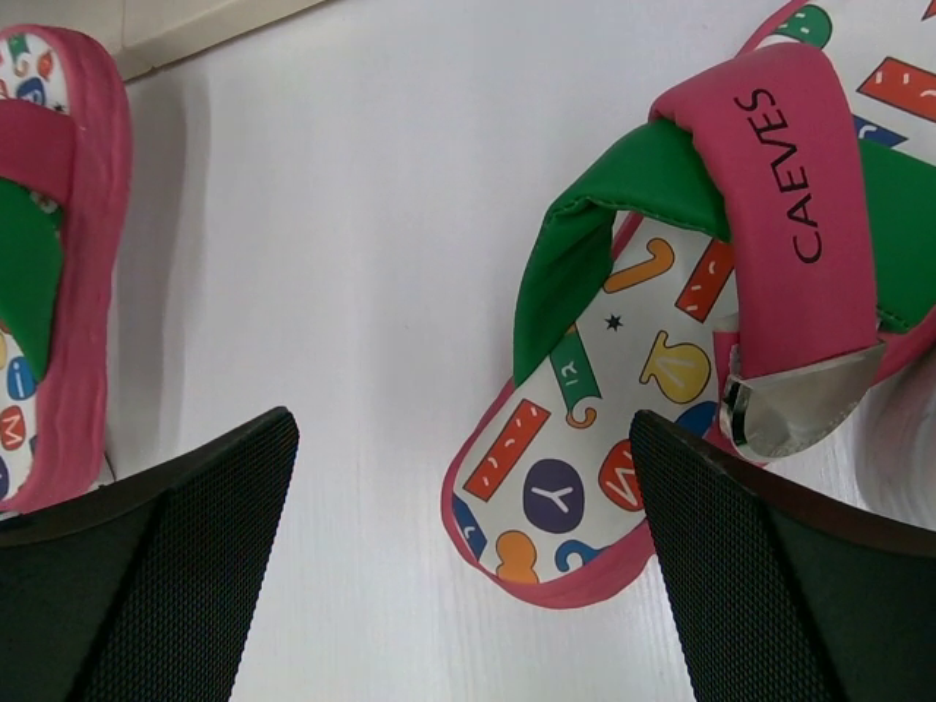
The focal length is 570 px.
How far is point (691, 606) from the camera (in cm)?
10.8
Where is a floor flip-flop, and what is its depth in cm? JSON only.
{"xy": [762, 285], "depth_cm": 13.6}
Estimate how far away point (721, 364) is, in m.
0.145
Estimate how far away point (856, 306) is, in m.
0.144
